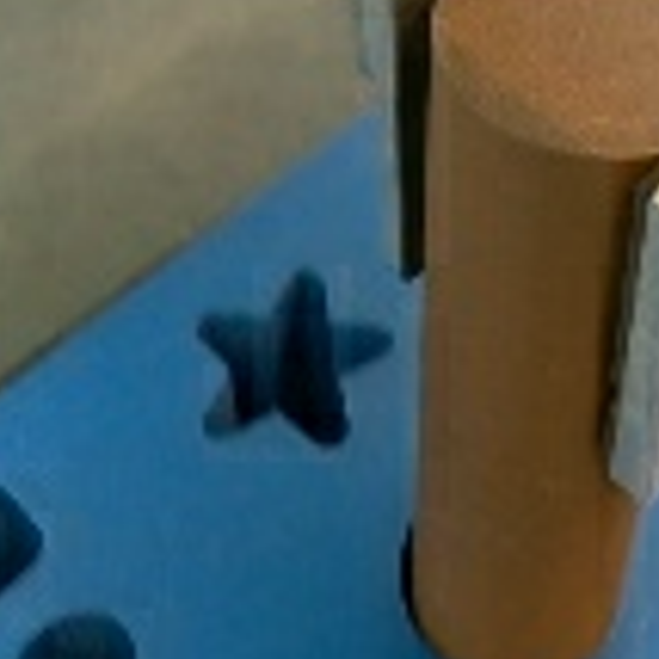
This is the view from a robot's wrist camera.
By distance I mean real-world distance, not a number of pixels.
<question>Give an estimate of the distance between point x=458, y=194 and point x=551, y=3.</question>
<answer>~24 mm</answer>
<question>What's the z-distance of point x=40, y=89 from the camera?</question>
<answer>~297 mm</answer>
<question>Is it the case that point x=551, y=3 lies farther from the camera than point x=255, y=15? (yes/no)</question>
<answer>no</answer>
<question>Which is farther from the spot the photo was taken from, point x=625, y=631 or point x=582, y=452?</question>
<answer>point x=625, y=631</answer>
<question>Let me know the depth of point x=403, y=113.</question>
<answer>~144 mm</answer>
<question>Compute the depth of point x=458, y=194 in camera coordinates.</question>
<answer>~130 mm</answer>
